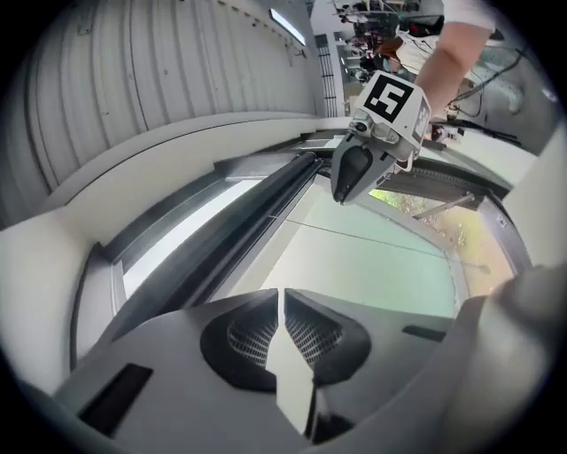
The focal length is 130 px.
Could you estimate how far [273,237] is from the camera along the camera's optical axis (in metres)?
0.35

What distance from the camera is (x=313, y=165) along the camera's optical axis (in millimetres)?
463

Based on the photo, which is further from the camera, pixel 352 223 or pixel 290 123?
pixel 290 123

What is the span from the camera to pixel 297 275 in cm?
29.1

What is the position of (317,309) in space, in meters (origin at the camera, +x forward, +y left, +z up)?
(0.074, -0.022, -0.052)

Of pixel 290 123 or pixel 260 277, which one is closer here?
pixel 260 277

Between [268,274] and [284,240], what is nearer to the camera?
[268,274]

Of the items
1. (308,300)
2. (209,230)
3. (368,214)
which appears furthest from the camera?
(368,214)

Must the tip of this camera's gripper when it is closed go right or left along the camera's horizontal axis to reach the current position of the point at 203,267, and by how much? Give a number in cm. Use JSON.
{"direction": "left", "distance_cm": 11.7}

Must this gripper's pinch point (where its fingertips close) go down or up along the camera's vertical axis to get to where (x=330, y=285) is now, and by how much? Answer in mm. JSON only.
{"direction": "down", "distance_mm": 83}

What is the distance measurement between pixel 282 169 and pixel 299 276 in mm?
297

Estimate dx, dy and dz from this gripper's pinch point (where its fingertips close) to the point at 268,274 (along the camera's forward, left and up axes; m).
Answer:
(0.172, 0.038, -0.053)

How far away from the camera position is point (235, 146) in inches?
39.32

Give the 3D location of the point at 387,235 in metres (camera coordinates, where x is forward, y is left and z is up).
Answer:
(0.418, -0.386, -0.035)

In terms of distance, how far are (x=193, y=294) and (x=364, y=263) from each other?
391 mm

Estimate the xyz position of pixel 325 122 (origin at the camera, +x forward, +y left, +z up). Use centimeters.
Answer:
(235.3, -91.5, 219.1)

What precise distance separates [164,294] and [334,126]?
3309mm

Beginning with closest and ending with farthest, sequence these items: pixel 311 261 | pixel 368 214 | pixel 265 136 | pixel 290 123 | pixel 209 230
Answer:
pixel 209 230 → pixel 311 261 → pixel 368 214 → pixel 265 136 → pixel 290 123

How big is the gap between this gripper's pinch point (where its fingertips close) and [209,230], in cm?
15.8

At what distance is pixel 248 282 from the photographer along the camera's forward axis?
262 mm

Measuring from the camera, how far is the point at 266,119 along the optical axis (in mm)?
1332

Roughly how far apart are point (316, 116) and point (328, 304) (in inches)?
160.29

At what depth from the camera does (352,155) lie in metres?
0.19

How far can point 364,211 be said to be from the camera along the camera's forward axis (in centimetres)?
49.8

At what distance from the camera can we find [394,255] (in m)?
0.36

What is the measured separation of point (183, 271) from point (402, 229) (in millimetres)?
713

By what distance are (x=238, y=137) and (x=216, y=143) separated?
238 mm
